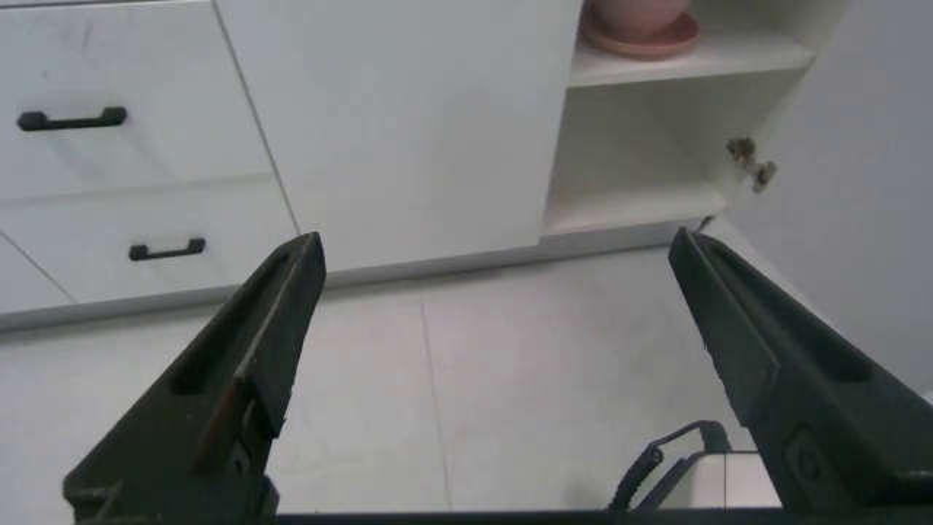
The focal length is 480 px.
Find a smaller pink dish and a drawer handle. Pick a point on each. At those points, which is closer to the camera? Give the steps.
Smaller pink dish: pixel (672, 41), depth: about 66.6 cm
Drawer handle: pixel (34, 121), depth: about 51.7 cm
Compare the depths: 51.7 < 66.6
Closer to the camera: drawer handle
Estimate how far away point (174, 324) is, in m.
0.864
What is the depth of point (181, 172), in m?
0.613
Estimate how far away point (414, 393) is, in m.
0.791
